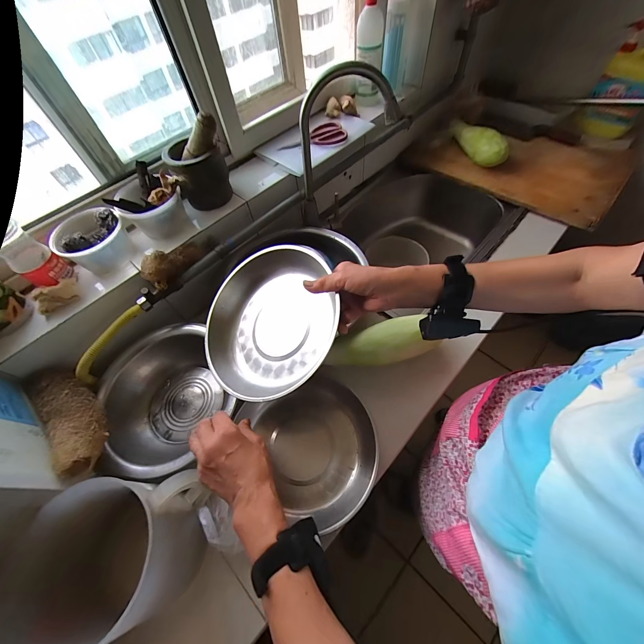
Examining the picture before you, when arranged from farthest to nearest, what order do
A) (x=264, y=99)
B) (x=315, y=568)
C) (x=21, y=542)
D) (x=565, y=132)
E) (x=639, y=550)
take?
(x=565, y=132), (x=264, y=99), (x=21, y=542), (x=315, y=568), (x=639, y=550)

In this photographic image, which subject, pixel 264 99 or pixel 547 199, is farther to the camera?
pixel 547 199

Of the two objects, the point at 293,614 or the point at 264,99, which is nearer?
the point at 293,614

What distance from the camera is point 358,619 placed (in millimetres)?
859

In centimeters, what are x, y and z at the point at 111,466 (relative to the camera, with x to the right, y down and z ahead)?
(-31.8, 21.9, 43.3)

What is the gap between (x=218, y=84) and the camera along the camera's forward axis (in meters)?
0.542

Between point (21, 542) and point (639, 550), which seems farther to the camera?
point (21, 542)

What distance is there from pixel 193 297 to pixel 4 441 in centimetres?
37.0

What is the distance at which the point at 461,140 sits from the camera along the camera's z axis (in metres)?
0.851

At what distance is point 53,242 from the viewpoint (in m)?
0.479

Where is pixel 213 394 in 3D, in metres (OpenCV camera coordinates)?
(-0.211, 0.141, 0.555)

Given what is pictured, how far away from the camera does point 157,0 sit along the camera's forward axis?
44.6 centimetres

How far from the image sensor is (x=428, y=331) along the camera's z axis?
1.209 feet

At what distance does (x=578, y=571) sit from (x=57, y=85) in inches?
31.46

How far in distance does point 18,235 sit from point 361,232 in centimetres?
84.6

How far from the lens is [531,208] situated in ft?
2.476

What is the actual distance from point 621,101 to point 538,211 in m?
0.439

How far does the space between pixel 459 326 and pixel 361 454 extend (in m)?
0.283

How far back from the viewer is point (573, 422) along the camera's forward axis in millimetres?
212

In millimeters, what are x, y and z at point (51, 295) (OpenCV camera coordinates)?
(-442, -43, 468)

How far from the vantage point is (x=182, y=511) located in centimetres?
39.7

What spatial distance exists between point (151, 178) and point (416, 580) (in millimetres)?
1393

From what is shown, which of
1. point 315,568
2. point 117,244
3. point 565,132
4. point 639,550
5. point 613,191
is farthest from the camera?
point 565,132
